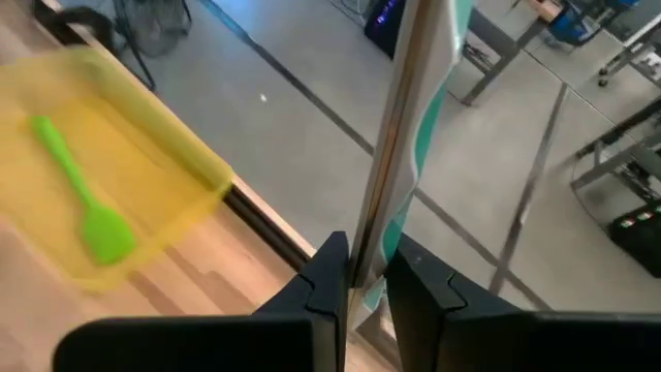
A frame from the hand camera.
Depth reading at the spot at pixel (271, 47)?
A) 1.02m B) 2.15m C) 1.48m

B

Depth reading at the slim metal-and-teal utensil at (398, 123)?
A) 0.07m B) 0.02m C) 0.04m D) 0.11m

A

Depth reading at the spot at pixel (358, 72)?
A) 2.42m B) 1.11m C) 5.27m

A

